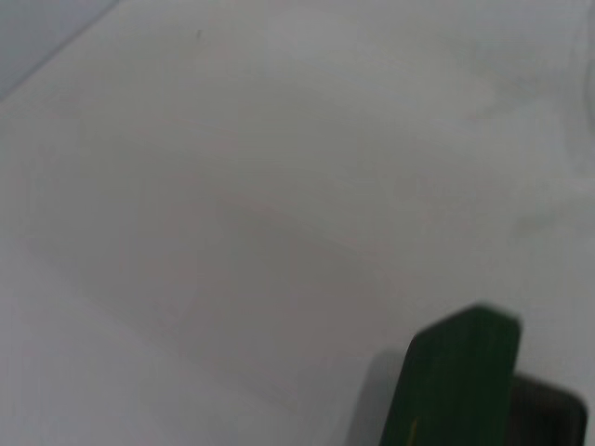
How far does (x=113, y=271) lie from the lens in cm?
30.2

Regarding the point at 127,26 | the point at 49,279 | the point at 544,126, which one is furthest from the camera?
the point at 127,26

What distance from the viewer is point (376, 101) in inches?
14.05

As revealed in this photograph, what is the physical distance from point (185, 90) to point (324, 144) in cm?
10.0

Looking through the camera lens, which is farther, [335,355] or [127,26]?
[127,26]

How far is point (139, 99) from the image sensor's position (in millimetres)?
363

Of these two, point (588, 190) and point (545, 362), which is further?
point (588, 190)

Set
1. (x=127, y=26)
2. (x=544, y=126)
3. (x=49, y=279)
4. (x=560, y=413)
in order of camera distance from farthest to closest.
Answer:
1. (x=127, y=26)
2. (x=544, y=126)
3. (x=49, y=279)
4. (x=560, y=413)

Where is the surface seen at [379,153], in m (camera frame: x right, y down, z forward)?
(0.052, -0.042, 0.336)

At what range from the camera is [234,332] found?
0.927ft

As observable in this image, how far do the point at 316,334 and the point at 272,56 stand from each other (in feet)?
0.642

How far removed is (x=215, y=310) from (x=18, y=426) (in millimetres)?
103

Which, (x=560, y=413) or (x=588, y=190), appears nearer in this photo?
(x=560, y=413)

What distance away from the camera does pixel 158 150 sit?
34.2 cm

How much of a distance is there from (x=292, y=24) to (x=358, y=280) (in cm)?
19.8

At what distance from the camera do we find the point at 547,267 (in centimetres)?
29.6

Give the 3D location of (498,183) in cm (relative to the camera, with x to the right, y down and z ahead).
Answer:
(11.7, -2.4, 32.3)

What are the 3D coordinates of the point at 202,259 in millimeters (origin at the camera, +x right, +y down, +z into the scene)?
(-48, 19, 304)

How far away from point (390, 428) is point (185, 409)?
9.4cm

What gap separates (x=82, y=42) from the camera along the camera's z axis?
1.282ft

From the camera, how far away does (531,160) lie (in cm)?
33.0

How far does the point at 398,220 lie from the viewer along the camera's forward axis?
31.2 cm
